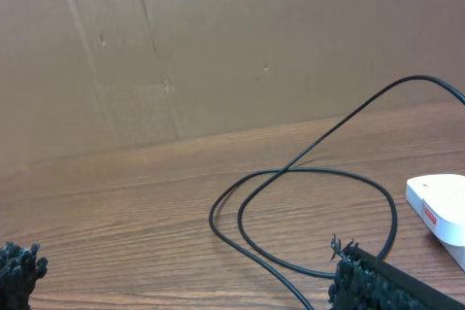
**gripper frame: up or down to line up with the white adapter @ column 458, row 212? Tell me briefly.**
It's down.

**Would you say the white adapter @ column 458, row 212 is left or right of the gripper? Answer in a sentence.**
To line up with the white adapter @ column 458, row 212, the gripper must shift right.

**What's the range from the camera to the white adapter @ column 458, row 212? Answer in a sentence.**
The depth of the white adapter @ column 458, row 212 is 26.3 centimetres.

